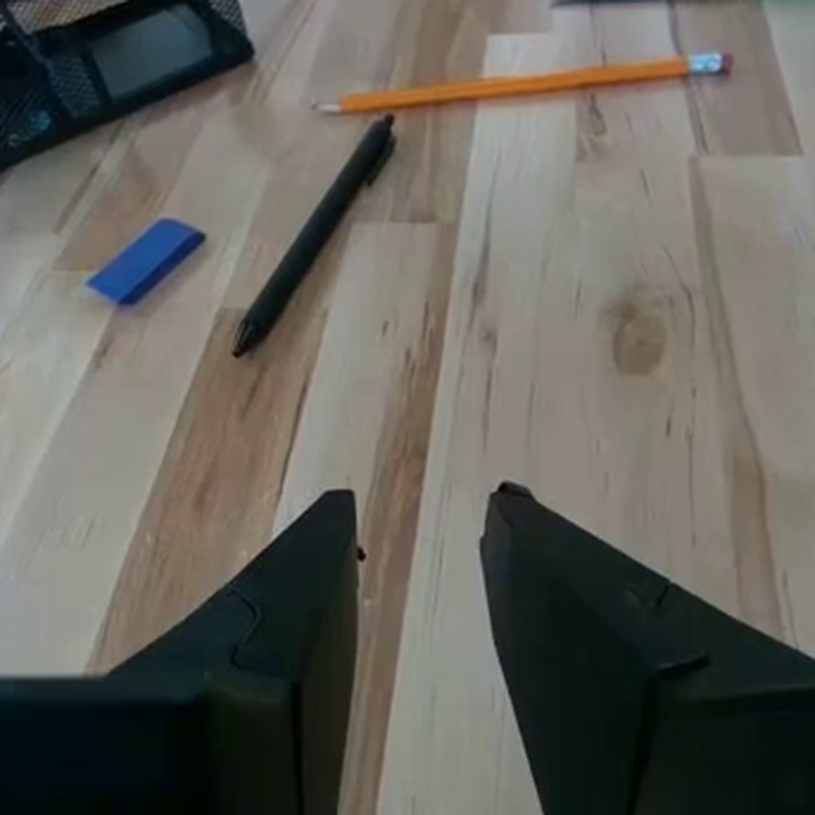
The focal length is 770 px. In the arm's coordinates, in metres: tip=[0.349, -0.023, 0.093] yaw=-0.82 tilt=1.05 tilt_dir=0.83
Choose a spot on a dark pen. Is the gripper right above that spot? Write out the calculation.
Dark pen: pixel (312, 234)
Where the gripper would land: (464, 738)
Gap right in the picture: about -0.043 m
Gap up in the picture: about 0.187 m
Picture right, in the arm's axes = (cos(yaw), sin(yaw)) = (cos(-0.82), sin(-0.82)) = (0.682, -0.731)
Picture up, in the arm's axes = (-sin(yaw), cos(yaw)) = (0.731, 0.682)
Move = gap right * picture right + gap up * picture up = -0.043 * (0.682, -0.731) + 0.187 * (0.731, 0.682) = (0.107, 0.159) m
Target = tip + move = (0.349, -0.023) + (0.107, 0.159) = (0.456, 0.136) m
Distance to move = sqrt(0.107^2 + 0.159^2) = 0.192 m
Lined up (within 0.02 m)? 0.192 >= 0.02, so no
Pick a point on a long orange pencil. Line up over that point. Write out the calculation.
Long orange pencil: pixel (523, 84)
Where the gripper would land: (464, 738)
Gap right in the picture: about 0.051 m
Gap up in the picture: about 0.273 m
Picture right, in the arm's axes = (cos(yaw), sin(yaw)) = (cos(-0.82), sin(-0.82)) = (0.682, -0.731)
Picture up, in the arm's axes = (-sin(yaw), cos(yaw)) = (0.731, 0.682)
Move = gap right * picture right + gap up * picture up = 0.051 * (0.682, -0.731) + 0.273 * (0.731, 0.682) = (0.234, 0.149) m
Target = tip + move = (0.349, -0.023) + (0.234, 0.149) = (0.583, 0.126) m
Distance to move = sqrt(0.234^2 + 0.149^2) = 0.277 m
Lined up before moving (within 0.02 m)? 0.277 >= 0.02, so no
